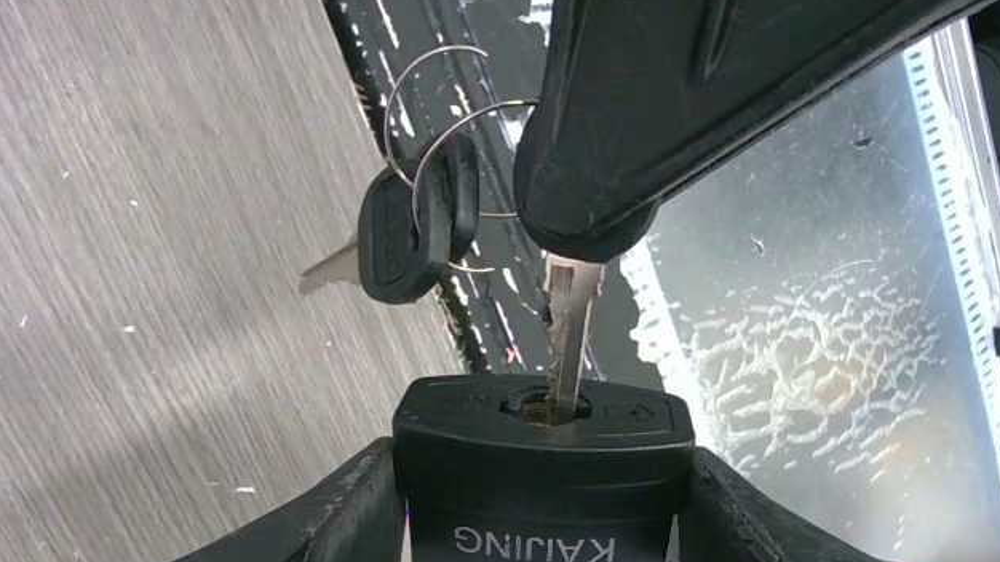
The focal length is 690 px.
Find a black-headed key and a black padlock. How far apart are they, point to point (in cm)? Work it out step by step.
Black-headed key: at (393, 257), depth: about 12.3 cm
Black padlock: at (543, 502), depth: about 12.4 cm
Difference across the image: about 5.1 cm
Depth difference = 12.4 - 12.3 = 0.1 cm
Total distance = sqrt(difference across the image^2 + depth difference^2) = sqrt(5.1^2 + 0.1^2) = 5.1 cm
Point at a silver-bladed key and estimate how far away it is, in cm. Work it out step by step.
Location: (572, 277)
Edges: (564, 421), (575, 260)
Size in the image = sqrt((575 - 564)^2 + (421 - 260)^2) = 161 px
True size: about 3.0 cm
Depth = focal length * true size / size in the image = 690 * 3.0 / 161 = 12.9 cm
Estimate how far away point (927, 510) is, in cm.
58.1
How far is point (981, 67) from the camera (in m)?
0.71
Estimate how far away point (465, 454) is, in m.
0.12
